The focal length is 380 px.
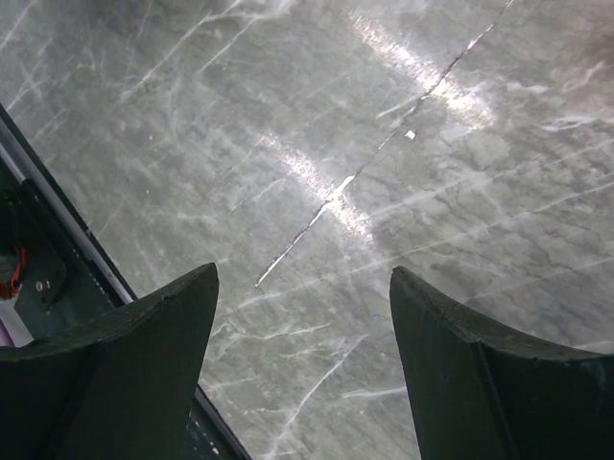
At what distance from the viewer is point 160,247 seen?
31.3 centimetres

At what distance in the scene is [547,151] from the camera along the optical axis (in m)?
0.188

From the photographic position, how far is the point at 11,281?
39.7 cm

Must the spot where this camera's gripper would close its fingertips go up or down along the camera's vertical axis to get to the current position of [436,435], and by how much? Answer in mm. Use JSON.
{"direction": "down", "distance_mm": 31}

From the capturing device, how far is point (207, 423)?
0.309m

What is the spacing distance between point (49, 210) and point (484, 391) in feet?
1.423

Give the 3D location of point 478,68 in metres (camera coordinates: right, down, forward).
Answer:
(0.087, -0.085, 0.198)

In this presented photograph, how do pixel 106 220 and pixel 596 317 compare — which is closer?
pixel 596 317

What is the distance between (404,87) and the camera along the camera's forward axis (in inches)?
8.48

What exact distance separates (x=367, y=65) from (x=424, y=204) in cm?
8.9

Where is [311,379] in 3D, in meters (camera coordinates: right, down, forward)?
(-0.002, 0.106, 0.261)

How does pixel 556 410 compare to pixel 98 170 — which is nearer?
pixel 556 410

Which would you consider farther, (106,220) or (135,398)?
(106,220)

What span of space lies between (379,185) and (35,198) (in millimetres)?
359

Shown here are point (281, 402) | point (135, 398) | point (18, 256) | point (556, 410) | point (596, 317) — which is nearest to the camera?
point (556, 410)

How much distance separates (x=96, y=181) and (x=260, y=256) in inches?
7.32

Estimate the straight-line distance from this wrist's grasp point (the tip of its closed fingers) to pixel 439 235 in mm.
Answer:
102

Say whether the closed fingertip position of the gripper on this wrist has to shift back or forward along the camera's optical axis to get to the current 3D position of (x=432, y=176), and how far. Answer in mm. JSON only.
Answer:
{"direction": "forward", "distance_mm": 64}

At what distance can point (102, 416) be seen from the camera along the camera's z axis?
7.1cm

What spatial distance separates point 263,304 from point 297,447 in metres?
0.107

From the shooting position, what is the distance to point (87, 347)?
70 mm

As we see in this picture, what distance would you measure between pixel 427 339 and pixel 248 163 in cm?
20.0

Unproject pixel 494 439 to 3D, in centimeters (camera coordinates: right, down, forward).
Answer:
(3.2, 3.7, 6.6)

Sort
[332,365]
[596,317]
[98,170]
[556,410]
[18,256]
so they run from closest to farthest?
[556,410]
[596,317]
[332,365]
[98,170]
[18,256]

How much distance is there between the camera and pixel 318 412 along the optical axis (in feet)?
0.857

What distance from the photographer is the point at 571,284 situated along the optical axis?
18.9cm

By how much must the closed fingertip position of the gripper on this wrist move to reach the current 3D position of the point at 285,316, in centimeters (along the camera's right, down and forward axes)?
(-1.5, 4.4, 11.6)
